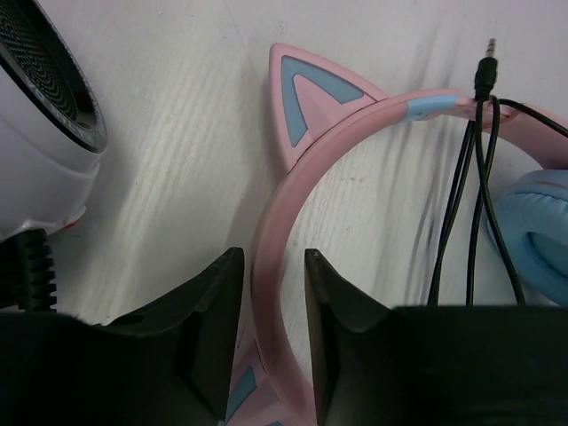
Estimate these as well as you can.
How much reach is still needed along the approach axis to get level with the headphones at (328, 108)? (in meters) 0.038 m.
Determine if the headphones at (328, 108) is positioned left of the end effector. No.
